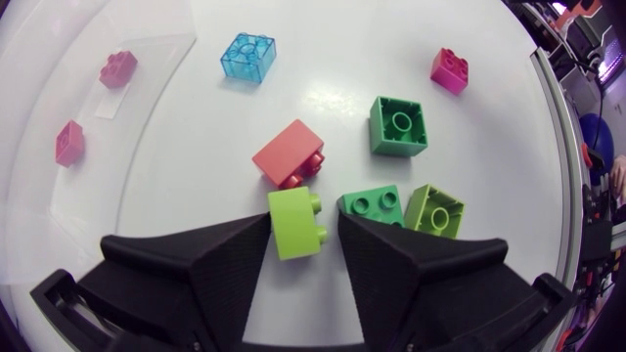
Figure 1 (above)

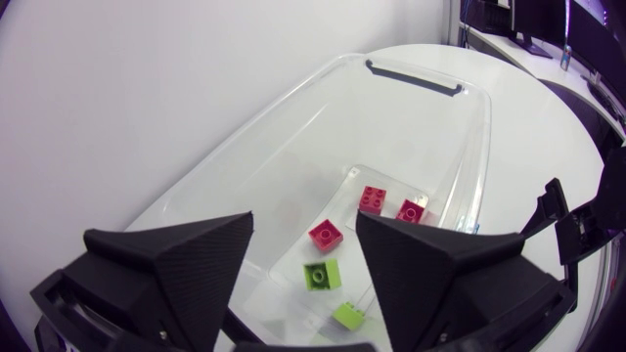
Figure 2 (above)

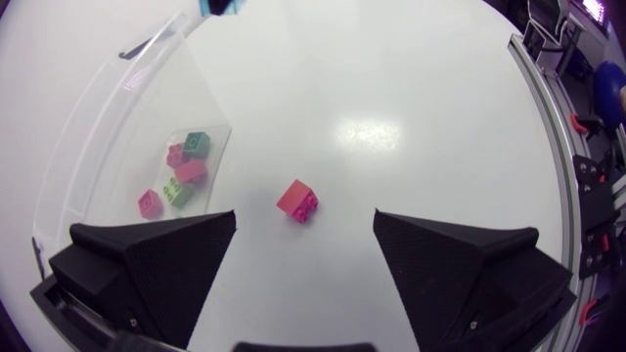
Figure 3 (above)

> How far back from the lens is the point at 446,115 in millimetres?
Approx. 235 millimeters
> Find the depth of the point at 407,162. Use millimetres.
Approx. 222 millimeters
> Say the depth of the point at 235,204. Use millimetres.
Approx. 248 millimeters
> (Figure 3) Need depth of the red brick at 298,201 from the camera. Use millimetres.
Approx. 199 millimeters
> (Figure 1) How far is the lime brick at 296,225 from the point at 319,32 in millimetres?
Approx. 166 millimeters
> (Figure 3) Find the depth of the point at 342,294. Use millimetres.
Approx. 177 millimeters
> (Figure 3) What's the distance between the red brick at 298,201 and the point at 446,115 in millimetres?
Approx. 210 millimeters
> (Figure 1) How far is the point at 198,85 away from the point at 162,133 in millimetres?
Approx. 47 millimeters
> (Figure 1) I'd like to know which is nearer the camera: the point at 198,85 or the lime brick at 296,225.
The lime brick at 296,225
